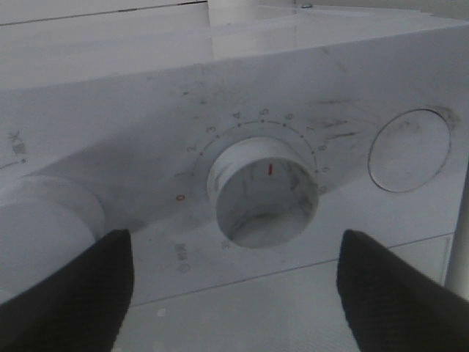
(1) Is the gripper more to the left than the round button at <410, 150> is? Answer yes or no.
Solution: Yes.
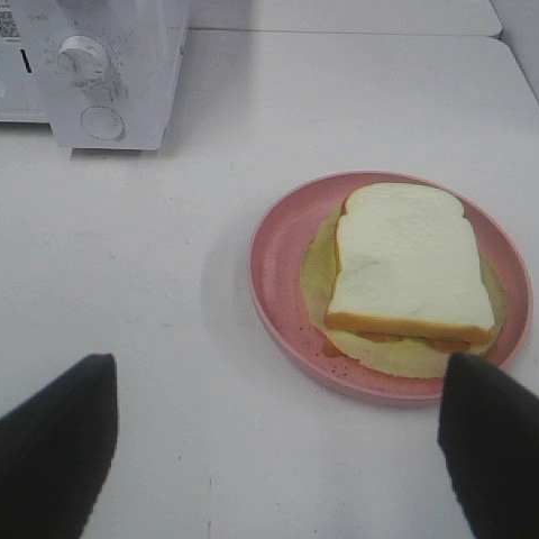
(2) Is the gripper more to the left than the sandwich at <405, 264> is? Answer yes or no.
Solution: Yes.
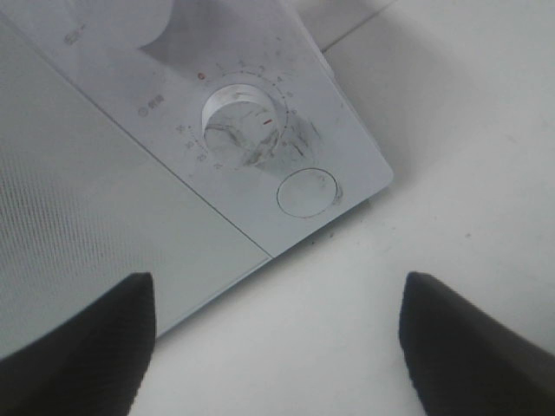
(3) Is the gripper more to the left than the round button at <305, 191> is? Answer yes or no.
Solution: Yes.
